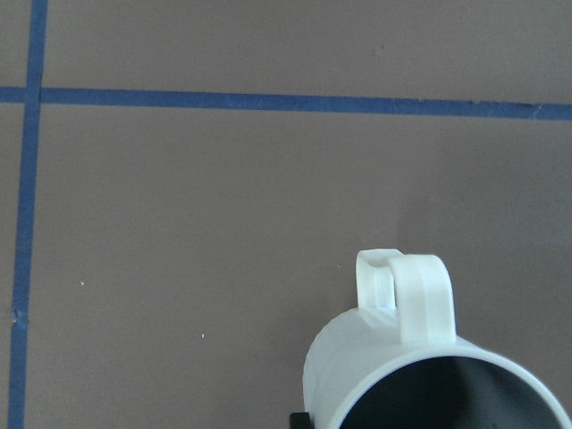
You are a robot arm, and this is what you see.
Relative to the camera, pixel (206, 163) sits at a depth of 25.0 centimetres.
In terms of distance to the camera, between pixel (209, 266) and pixel (419, 307) the larger belongs to pixel (209, 266).
The straight-line distance between pixel (209, 266) and pixel (419, 307) is 13.6 centimetres.
Pixel (420, 94) sits 24.9 centimetres from the camera.
From where the picture was taken, pixel (220, 307) is about 24.9 centimetres away.
